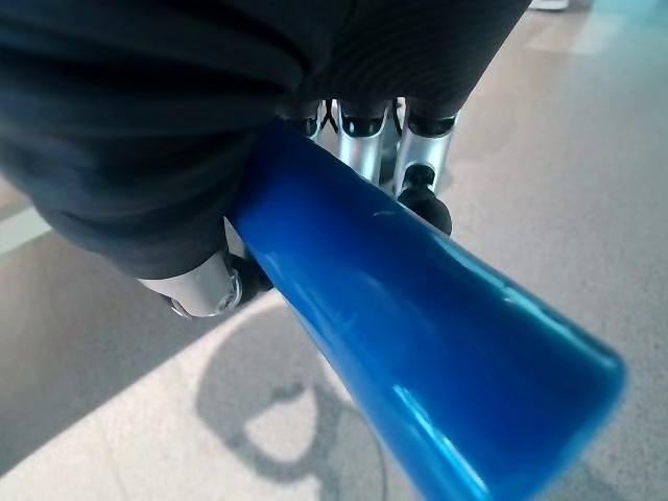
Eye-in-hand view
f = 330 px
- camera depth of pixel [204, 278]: 10 centimeters
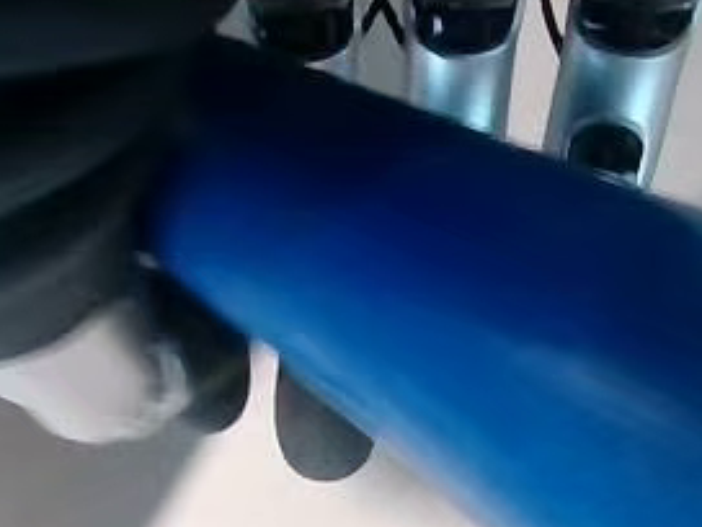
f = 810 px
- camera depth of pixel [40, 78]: 7 centimeters
